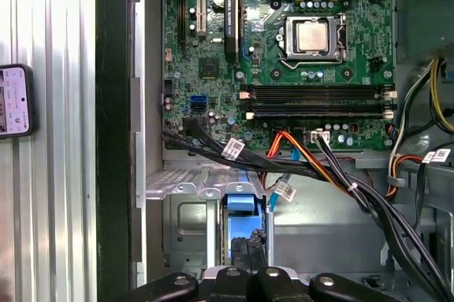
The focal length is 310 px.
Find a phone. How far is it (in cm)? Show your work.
Pixel: (4, 87)
Edge pixels: (1, 66), (6, 137)
Size in the image = sqrt((6 - 1)^2 + (137 - 66)^2) = 71 px
True size ≈ 7.9 cm
Distance from the camera = focal length * true size / size in the image = 310 * 7.9 / 71 = 34.5 cm
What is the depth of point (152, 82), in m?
0.29
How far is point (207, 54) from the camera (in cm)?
33.3
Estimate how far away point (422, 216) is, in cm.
33.6
